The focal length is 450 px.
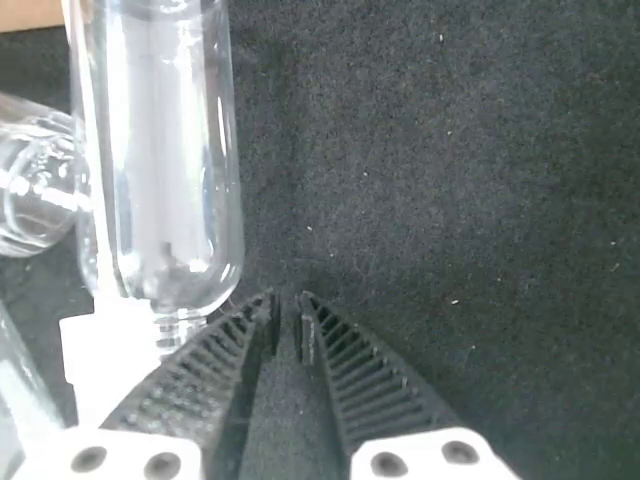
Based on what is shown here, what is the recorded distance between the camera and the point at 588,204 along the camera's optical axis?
147 millimetres

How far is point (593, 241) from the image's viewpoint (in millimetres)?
146

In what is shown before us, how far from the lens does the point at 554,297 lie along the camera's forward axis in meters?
0.15

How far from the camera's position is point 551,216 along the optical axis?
14.8 centimetres

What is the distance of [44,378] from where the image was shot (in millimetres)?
156

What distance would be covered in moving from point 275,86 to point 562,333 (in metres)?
0.12

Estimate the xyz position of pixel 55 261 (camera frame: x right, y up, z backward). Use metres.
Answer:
(-0.087, -0.009, -0.154)

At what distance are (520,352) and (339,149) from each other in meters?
0.09

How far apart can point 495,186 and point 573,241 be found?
30 mm

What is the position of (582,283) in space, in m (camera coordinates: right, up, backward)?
(0.086, -0.016, -0.147)

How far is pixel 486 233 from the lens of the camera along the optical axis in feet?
0.49

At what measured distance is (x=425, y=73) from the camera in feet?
0.50

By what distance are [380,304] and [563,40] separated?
4.12 inches

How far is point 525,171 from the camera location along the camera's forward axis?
149mm

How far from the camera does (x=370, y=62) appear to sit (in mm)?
154

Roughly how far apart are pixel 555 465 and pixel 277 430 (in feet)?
0.30

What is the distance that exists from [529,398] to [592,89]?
102 millimetres

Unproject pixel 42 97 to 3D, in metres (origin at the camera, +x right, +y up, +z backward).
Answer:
(-0.092, 0.046, -0.154)
